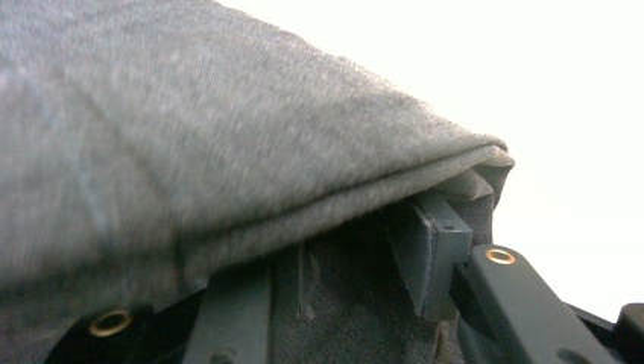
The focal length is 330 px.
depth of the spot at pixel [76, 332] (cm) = 5.4
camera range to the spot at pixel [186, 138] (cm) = 6.6
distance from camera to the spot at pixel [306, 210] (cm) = 6.4
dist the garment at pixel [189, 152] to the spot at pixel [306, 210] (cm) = 2.5
